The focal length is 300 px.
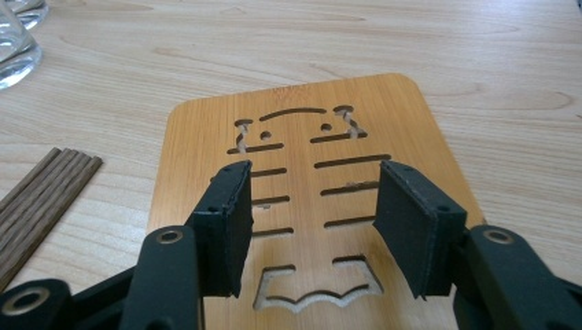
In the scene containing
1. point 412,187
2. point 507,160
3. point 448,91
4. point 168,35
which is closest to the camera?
point 412,187

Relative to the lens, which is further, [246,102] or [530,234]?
[246,102]

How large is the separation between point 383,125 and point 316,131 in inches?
1.36

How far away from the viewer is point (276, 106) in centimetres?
16.8

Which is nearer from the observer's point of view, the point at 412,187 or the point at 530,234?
the point at 412,187

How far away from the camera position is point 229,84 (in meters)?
0.185

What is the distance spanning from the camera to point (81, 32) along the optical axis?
0.784ft

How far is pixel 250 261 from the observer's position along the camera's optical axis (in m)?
0.120

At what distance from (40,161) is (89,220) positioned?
0.057m

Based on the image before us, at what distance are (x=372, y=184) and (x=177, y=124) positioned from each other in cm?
11.0

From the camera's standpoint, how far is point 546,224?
11.9cm

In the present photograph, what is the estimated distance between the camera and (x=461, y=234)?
0.069m

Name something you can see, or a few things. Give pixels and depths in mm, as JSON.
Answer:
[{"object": "coaster", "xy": [302, 129], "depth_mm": 156}]

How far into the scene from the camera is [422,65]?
18.0cm

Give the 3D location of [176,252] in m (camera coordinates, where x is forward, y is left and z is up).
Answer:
(0.061, 0.023, -0.018)

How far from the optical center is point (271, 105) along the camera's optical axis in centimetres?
16.9

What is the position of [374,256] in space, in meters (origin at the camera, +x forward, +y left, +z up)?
(0.116, -0.033, -0.036)

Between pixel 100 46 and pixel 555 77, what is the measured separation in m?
0.300
